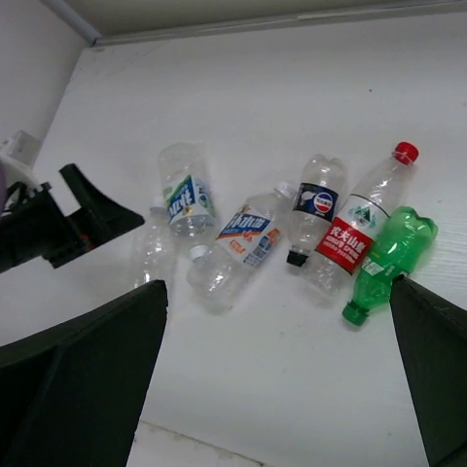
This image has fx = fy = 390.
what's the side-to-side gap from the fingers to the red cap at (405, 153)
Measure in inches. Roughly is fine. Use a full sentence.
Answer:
The TCP must translate sideways to align with the red cap at (405, 153), by 6 inches to the right.
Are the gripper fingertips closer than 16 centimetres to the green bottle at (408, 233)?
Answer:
No
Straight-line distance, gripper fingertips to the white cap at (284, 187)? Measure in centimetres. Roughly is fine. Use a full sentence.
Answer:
The white cap at (284, 187) lies roughly 40 centimetres from the fingertips.
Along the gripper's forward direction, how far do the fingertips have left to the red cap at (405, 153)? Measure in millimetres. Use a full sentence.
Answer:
The red cap at (405, 153) lies ahead of the gripper tips, along the gripper axis, by 329 millimetres.
